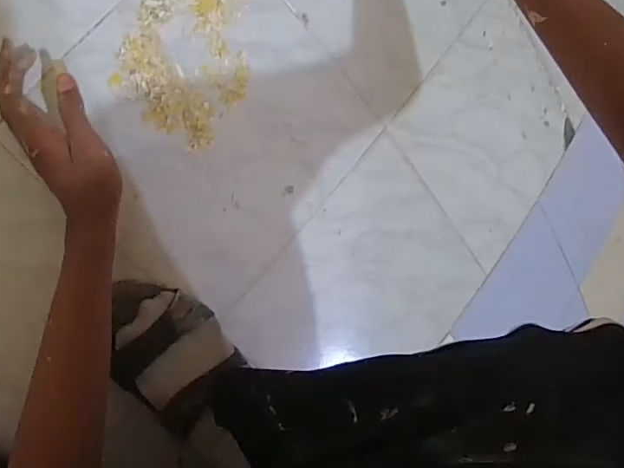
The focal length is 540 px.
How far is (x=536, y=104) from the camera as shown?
0.75m

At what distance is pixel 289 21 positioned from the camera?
1.709ft

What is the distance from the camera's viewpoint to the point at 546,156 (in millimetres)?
781

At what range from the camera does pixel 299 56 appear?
53.6 centimetres

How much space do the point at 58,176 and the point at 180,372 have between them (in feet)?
0.74

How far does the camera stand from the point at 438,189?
0.67m

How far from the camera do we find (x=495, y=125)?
27.75 inches

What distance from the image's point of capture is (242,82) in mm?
511

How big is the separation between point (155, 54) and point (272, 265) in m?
0.25

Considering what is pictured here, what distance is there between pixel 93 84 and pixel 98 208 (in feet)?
0.43

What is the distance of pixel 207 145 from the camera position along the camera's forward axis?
505mm

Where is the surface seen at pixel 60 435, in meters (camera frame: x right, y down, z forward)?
(-0.181, 0.156, 0.347)

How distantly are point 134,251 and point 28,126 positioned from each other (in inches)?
6.90

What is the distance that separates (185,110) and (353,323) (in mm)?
325

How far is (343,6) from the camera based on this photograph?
551 millimetres

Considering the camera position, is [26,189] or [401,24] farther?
[401,24]

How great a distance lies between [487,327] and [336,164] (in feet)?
1.29

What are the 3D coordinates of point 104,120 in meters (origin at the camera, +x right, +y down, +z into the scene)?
(-0.187, -0.102, 0.450)

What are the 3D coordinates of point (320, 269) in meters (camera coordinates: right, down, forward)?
(0.010, 0.040, 0.605)
